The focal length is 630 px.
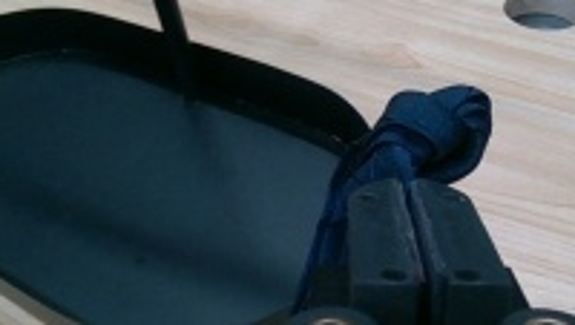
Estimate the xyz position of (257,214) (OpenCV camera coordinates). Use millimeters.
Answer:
(-13, 24, 286)

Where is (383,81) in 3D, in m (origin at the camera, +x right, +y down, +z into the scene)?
(0.055, -0.045, 0.351)

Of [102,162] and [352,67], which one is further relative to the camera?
[352,67]

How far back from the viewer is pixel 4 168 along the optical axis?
13.21 inches

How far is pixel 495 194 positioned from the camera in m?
0.278

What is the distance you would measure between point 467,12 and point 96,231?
255 millimetres

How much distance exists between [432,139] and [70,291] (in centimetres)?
18.9

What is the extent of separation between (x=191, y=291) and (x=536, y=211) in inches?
6.04

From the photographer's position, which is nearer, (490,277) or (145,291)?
(490,277)

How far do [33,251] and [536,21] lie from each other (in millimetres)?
330

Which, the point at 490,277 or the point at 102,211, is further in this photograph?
the point at 102,211

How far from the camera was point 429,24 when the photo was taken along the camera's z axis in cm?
38.7

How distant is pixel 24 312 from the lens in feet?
0.880

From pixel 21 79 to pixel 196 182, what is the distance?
0.155 m

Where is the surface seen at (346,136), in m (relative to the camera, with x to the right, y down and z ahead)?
(0.029, -0.012, 0.301)

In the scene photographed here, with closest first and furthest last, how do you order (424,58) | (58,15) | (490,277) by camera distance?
(490,277), (424,58), (58,15)

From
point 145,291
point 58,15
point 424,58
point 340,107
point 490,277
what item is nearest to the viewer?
point 490,277

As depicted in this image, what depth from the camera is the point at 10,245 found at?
0.295 m

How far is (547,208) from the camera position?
26.8cm

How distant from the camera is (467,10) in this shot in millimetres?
394

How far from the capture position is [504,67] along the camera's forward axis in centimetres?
34.5

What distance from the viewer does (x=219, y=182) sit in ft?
1.001

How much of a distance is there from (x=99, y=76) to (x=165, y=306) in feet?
0.588
